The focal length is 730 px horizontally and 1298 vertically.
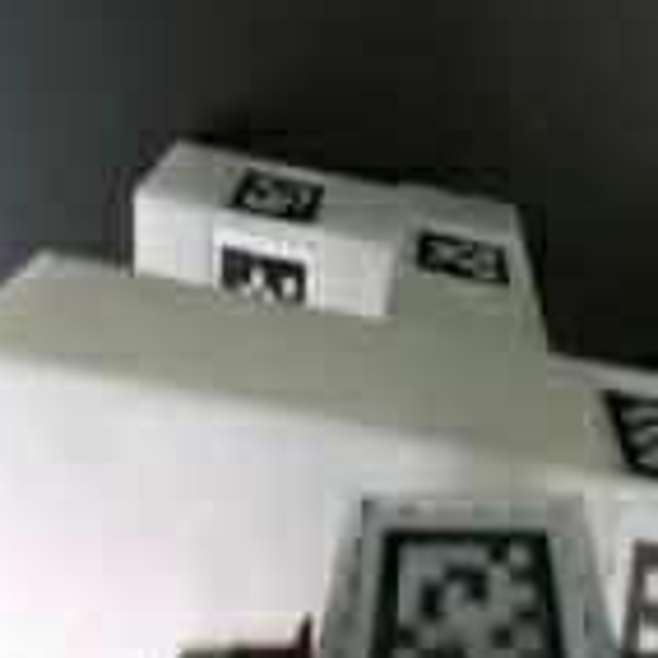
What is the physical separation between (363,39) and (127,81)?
0.064 meters

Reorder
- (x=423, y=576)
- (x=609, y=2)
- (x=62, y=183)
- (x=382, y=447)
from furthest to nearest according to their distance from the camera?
(x=62, y=183)
(x=609, y=2)
(x=382, y=447)
(x=423, y=576)

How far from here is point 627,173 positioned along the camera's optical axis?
7.31 inches

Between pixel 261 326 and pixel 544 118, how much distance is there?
9.8 centimetres

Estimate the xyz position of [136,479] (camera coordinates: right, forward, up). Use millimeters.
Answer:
(-27, 107, -12)

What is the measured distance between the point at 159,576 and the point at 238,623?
12mm

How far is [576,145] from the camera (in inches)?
7.35

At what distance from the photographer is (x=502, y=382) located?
0.116m

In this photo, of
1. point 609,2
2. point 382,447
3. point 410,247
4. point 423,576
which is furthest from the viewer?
point 609,2

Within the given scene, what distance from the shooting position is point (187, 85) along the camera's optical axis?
0.654 feet

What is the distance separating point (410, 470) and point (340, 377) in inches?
0.63

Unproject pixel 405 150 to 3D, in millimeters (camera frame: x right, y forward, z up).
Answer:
(20, 194, 27)

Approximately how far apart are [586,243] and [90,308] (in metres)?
0.127

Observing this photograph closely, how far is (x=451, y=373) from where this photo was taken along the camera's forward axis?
117 mm

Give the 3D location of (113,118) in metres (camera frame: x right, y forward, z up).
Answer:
(-0.057, 0.204, 0.032)

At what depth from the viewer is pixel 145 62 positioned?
0.657 feet

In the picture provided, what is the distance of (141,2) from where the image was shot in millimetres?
198

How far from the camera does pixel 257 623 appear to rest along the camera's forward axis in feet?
0.352

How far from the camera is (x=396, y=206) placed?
0.185 m

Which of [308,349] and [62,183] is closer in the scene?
[308,349]

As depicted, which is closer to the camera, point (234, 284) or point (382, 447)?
point (382, 447)

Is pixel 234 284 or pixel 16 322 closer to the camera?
pixel 16 322
